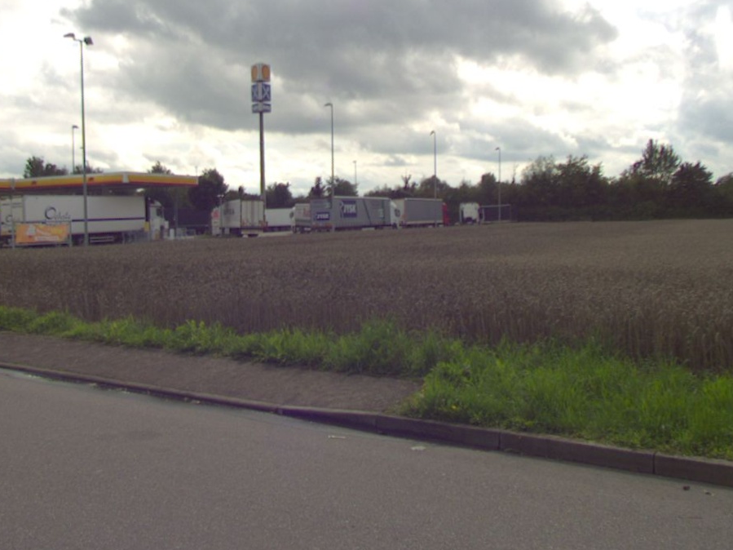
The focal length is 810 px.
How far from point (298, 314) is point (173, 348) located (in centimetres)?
149

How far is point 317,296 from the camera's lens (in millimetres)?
9107

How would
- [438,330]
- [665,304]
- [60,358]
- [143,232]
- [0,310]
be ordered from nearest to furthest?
[665,304], [438,330], [60,358], [0,310], [143,232]

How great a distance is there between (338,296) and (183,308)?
2.19 meters

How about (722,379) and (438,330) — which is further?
(438,330)

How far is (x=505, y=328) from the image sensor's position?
7.90 m

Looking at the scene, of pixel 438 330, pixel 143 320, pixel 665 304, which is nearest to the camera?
pixel 665 304

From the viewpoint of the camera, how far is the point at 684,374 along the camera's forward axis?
6.47 meters

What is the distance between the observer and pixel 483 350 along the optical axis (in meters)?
7.26

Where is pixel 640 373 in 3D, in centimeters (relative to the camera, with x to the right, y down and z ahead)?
(206, 72, 657)

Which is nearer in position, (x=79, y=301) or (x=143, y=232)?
(x=79, y=301)

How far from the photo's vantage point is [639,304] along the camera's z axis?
7.41 metres

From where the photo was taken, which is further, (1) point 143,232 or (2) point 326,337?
(1) point 143,232

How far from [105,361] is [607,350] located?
205 inches

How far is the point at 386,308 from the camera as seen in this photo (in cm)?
875

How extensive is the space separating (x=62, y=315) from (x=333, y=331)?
4337mm

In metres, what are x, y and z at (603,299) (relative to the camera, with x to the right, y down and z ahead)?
(2.13, 0.20, 7.77)

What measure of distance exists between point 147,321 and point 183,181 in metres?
60.9

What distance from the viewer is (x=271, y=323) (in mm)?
9198

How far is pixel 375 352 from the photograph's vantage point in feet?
26.0

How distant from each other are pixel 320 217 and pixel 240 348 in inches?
2782

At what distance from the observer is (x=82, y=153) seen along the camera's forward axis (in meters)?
45.3

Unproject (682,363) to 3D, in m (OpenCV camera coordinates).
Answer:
(2.39, 0.65, 6.64)
